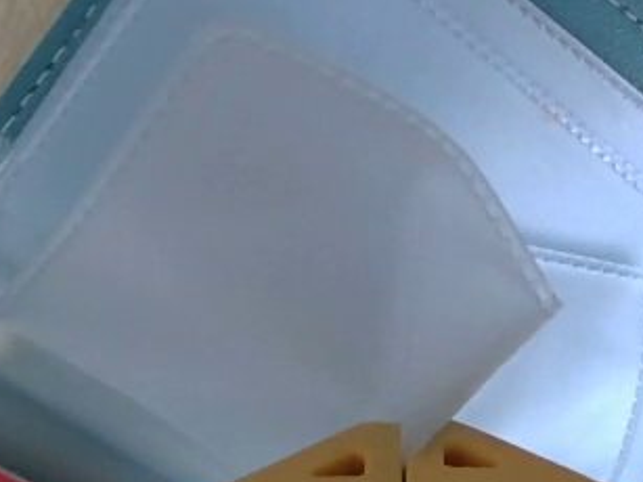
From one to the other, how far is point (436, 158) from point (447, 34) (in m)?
0.01

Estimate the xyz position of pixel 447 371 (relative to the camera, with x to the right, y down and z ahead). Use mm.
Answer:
(15, 16, 100)

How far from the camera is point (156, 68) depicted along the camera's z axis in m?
0.09

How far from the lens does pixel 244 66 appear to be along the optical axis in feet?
0.30

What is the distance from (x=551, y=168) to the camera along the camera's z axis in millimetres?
100

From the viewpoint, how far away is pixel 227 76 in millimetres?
91

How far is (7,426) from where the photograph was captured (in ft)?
0.33

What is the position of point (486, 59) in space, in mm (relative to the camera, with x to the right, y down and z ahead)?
(20, -21, 94)

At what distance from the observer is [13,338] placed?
9.8cm

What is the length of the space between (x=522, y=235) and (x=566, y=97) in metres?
0.02

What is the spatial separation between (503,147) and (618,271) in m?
0.02

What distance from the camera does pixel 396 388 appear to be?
99 mm

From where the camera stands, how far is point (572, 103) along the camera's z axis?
0.10 m

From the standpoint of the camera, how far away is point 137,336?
98 mm

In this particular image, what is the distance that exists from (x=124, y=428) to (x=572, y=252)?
0.06 meters

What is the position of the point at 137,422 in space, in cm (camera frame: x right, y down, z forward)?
(-2.2, 2.1, 10.2)

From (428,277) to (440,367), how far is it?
11 mm
